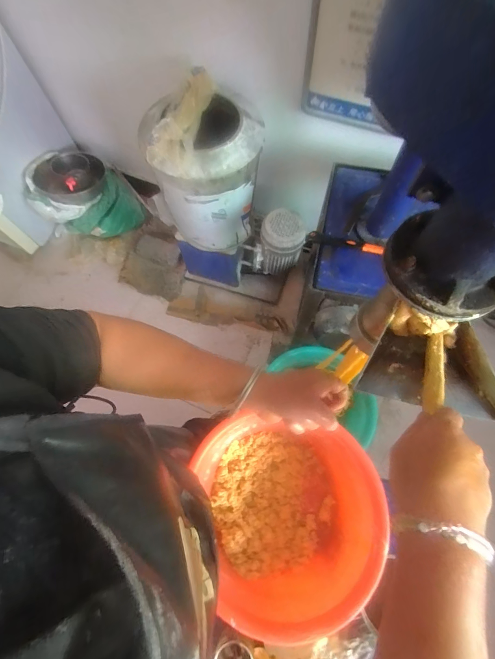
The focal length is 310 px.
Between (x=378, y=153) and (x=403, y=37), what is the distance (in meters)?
0.91

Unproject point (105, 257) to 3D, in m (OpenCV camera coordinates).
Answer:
(-0.820, -0.419, 1.792)

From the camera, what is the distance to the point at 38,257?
6.052 ft

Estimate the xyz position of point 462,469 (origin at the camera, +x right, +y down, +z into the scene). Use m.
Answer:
(0.168, 0.110, 0.242)

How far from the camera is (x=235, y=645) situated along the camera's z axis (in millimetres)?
653

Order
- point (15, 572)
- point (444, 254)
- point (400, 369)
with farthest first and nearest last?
point (400, 369) > point (444, 254) > point (15, 572)

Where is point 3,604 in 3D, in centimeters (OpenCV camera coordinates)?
(-10.6, 12.0, 13.5)

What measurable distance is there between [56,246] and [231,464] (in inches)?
66.92

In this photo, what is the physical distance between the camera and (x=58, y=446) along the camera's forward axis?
0.21 m

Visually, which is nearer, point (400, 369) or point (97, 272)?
point (400, 369)

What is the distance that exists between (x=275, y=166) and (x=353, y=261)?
0.64m

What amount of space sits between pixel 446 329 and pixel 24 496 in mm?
436

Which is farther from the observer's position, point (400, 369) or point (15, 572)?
point (400, 369)

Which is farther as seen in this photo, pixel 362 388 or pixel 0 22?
pixel 0 22

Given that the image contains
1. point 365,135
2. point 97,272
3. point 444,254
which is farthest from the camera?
point 97,272

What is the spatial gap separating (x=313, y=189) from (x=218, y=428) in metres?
1.04

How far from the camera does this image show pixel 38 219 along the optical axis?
1.60 meters

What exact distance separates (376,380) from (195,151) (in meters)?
0.79

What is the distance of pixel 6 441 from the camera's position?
0.18 metres

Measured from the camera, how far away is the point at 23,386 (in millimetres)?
213

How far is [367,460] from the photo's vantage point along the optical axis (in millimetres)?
742

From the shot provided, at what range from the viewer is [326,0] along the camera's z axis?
730 mm

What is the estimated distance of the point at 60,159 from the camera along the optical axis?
153.0 centimetres
